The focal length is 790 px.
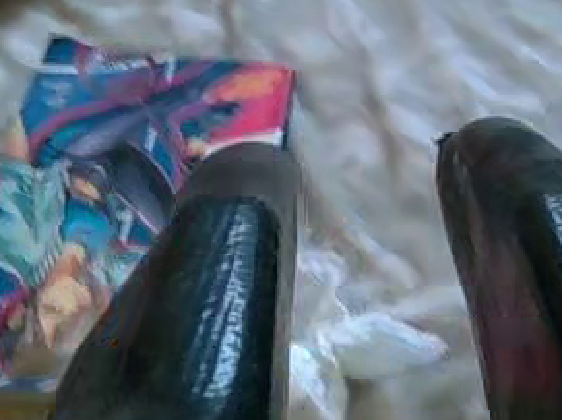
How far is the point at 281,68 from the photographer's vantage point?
46.4 centimetres

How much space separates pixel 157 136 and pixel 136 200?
1.72 inches

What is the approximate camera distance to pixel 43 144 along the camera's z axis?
1.428ft

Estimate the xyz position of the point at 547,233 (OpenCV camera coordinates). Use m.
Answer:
(0.023, 0.002, 0.067)

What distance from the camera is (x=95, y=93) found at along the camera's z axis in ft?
1.500

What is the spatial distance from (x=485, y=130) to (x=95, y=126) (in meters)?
0.375

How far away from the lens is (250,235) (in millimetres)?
70

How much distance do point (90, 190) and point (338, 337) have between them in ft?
0.499

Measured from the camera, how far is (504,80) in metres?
0.466

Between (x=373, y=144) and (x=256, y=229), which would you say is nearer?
(x=256, y=229)

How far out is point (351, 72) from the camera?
473mm

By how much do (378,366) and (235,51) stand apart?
0.734 feet

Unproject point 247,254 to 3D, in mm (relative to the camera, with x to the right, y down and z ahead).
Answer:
(-3, 4, 69)

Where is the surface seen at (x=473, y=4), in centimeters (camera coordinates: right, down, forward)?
(13.0, -13.8, 50.7)

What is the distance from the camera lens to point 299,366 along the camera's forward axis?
358 millimetres

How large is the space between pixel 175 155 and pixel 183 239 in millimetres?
364

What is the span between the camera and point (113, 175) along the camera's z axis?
1.392 ft

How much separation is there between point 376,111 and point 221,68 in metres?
0.096

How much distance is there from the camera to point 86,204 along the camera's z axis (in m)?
0.413
